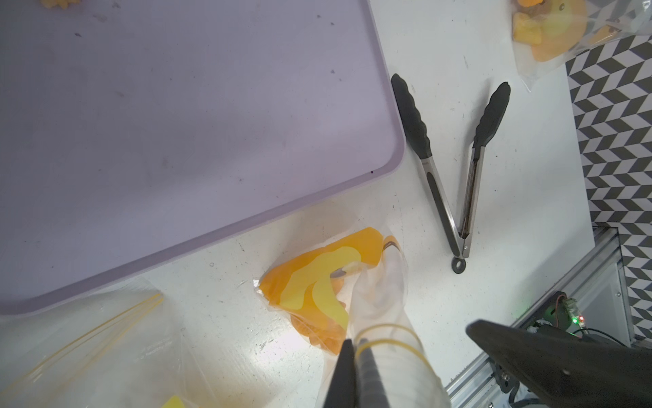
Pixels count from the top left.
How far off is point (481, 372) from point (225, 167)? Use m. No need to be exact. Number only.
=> 0.46
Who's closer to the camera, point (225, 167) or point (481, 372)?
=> point (225, 167)
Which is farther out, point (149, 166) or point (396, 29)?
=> point (396, 29)
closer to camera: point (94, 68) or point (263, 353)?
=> point (94, 68)
